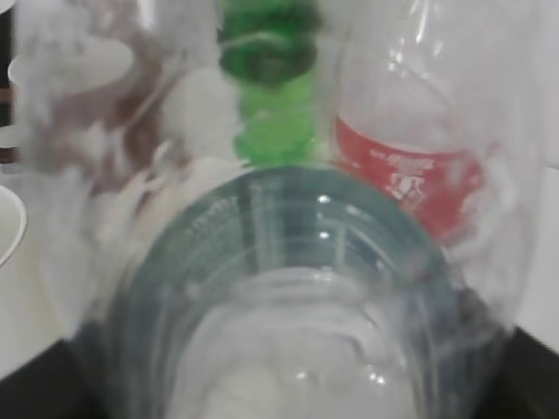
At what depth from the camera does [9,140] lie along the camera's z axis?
0.450 metres

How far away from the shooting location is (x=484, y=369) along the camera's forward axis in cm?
7.8

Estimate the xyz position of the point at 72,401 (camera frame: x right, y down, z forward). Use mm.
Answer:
(-26, 24, 70)

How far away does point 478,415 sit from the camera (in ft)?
0.245

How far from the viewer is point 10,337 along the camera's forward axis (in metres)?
0.255

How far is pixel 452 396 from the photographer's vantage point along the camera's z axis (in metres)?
0.087

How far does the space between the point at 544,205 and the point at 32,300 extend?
28.8 cm

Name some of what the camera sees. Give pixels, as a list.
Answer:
- cestbon (297, 273)

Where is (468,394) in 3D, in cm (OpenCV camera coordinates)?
(2.7, 2.7, 7.9)

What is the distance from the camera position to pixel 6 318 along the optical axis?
250 mm

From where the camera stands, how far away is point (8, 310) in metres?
0.251

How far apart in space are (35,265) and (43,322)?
0.094 ft

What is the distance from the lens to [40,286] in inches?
10.68
